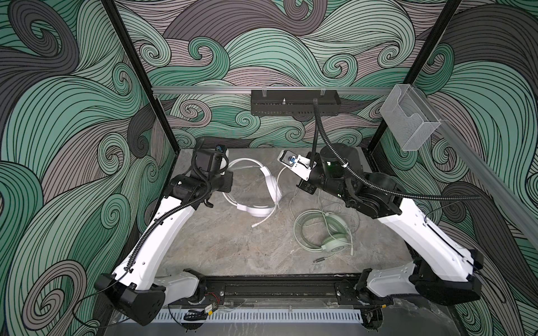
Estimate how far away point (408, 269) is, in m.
0.506
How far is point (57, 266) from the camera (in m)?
0.554
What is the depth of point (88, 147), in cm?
65.3
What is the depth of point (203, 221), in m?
0.945
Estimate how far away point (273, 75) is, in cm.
94.5
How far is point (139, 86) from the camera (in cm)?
93.1
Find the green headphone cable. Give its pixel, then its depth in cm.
(297, 223), 93.1 cm
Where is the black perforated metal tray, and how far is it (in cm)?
(298, 102), 98.0 cm
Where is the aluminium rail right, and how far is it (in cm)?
(486, 165), 62.4 cm
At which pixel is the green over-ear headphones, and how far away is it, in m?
(336, 242), 0.786 m
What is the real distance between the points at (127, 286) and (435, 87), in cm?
117.6
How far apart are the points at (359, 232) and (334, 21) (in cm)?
88.2
